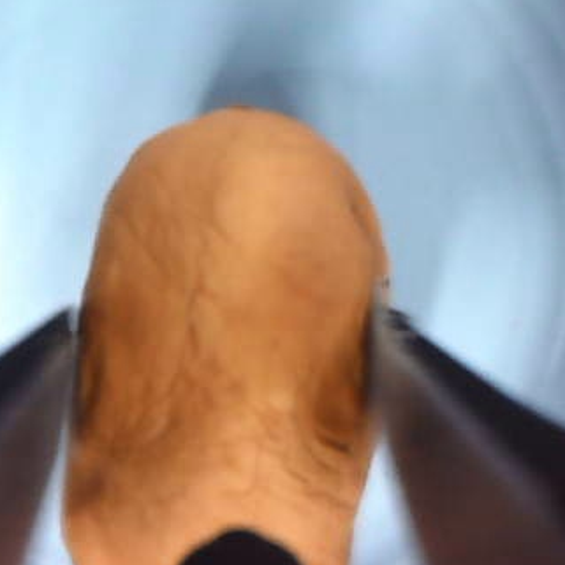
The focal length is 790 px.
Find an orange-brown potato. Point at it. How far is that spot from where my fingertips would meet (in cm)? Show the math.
Where the fingertips would meet: at (226, 326), depth ≈ 13.4 cm
Orange-brown potato: at (238, 277), depth ≈ 11.4 cm
Forward = object depth - fingertip depth = 11.4 - 13.4 = -2.0 cm
Right of the fingertips ≈ 0.2 cm
Down from the fingertips ≈ -1.1 cm
Total distance = √(forward² + right² + down²) = √((-2.0)² + 0.2² + (-1.1)²) = 2.3 cm
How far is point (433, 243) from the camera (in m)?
0.166
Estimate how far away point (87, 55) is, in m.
0.164
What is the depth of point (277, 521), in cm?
10.5
